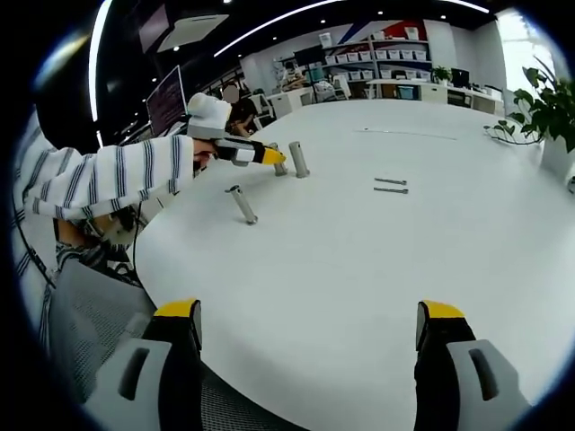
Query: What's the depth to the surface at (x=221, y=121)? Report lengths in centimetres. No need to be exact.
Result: Roughly 25 cm.
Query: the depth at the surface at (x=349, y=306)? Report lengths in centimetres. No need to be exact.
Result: Roughly 15 cm.
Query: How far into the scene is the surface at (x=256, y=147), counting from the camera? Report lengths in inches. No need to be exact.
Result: Roughly 12 in.
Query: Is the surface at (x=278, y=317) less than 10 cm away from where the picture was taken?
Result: No.
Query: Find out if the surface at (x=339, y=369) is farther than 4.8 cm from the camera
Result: Yes.
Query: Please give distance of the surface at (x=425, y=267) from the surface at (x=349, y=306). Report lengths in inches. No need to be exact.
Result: Roughly 3 in.
